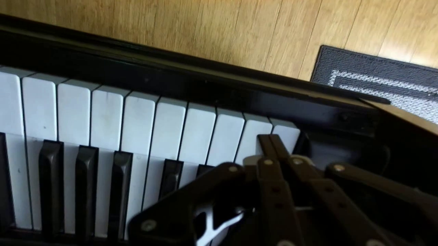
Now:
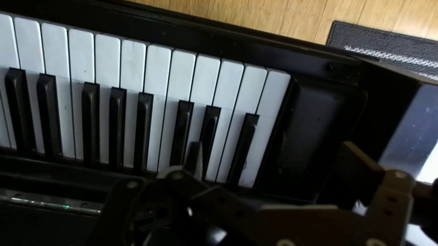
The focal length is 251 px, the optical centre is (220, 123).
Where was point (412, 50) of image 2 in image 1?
[397, 74]
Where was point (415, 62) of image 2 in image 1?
[401, 85]
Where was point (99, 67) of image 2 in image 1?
[62, 122]
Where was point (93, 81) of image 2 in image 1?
[56, 139]
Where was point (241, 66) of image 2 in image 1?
[242, 119]
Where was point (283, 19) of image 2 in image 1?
[271, 43]
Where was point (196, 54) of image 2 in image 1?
[186, 106]
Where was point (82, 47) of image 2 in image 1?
[41, 99]
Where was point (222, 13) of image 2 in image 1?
[209, 36]
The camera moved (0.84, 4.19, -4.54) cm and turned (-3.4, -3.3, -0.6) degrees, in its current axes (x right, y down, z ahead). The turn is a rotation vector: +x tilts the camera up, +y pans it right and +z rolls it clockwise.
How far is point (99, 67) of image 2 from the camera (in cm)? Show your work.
Match in image 1: (62, 122)
Lens distortion: small
Without the rotation = (62, 122) rotated by (3.4, 3.3, 0.6) degrees = (81, 106)
Parallax in y = 106 − 67 = 39 px
Pixels from centre = 106 − 123 = -17 px
Depth = (focal length × move down − pixels from centre × move ahead) / parallax = (251 × 4.19 − (-17) × (-4.54)) / 39 = (1051.69 − 77.18) / 39 = 974.51 / 39 = 25.0 cm
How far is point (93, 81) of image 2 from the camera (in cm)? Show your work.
Match in image 1: (56, 139)
Lens distortion: small
Without the rotation = (56, 139) rotated by (3.4, 3.3, 0.6) degrees = (76, 122)
Parallax in y = 122 − 81 = 41 px
Pixels from centre = 122 − 123 = -1 px
Depth = (focal length × move down − pixels from centre × move ahead) / parallax = (251 × 4.19 − (-1) × (-4.54)) / 41 = (1051.69 − 4.54) / 41 = 1047.15 / 41 = 25.5 cm
